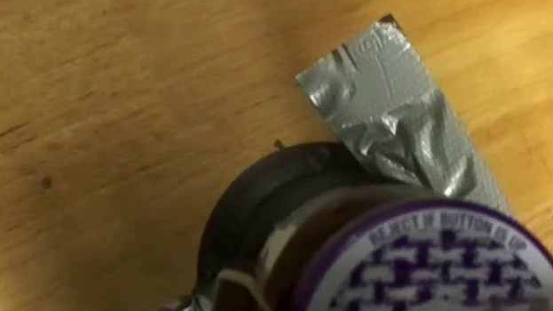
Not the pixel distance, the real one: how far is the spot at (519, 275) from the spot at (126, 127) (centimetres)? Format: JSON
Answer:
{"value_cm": 17.4}
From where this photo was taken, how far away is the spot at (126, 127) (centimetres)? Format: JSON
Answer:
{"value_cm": 26.5}
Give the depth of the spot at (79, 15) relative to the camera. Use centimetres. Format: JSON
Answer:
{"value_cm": 26.3}
